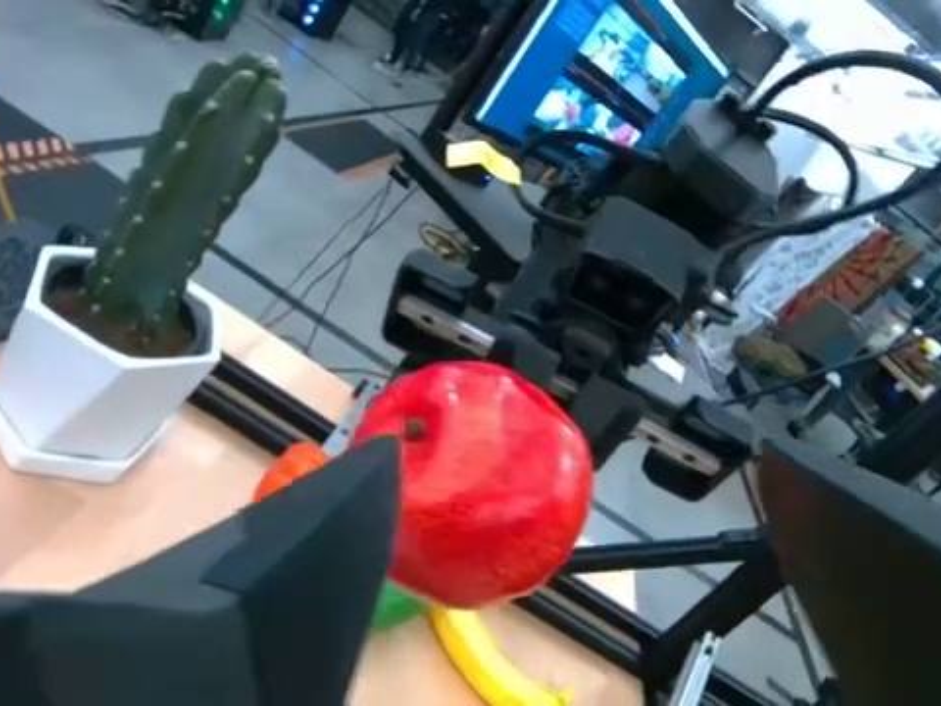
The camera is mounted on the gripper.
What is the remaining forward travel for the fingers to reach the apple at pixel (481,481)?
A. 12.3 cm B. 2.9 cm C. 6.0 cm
C
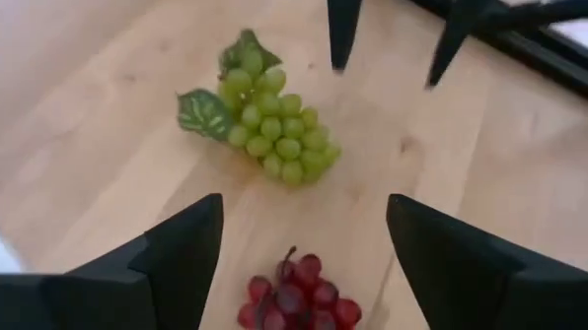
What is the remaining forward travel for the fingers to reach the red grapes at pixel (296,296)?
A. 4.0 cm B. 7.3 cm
B
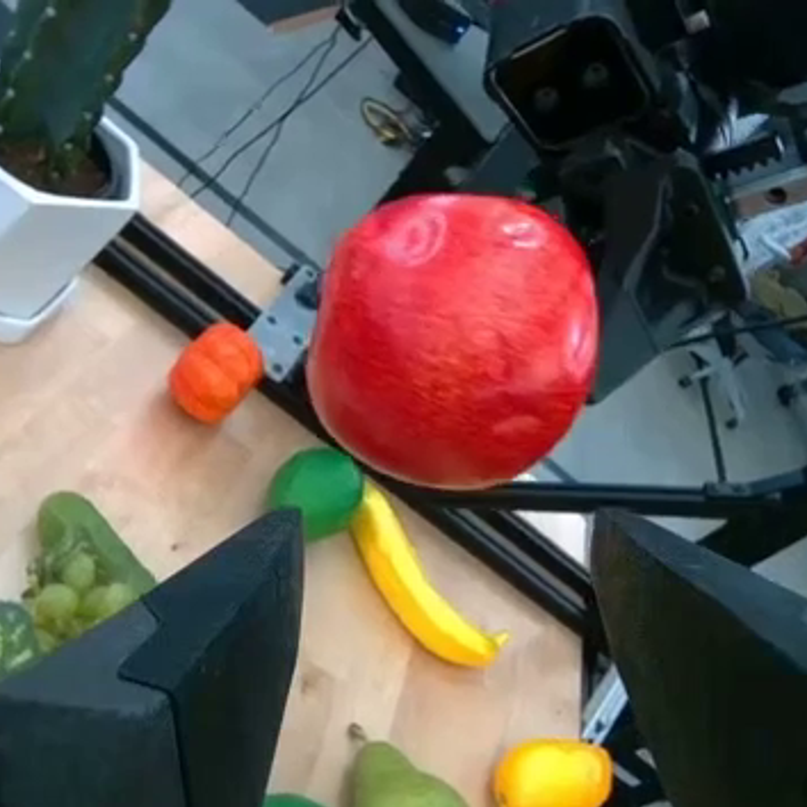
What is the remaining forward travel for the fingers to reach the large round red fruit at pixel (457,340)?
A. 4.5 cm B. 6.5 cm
B
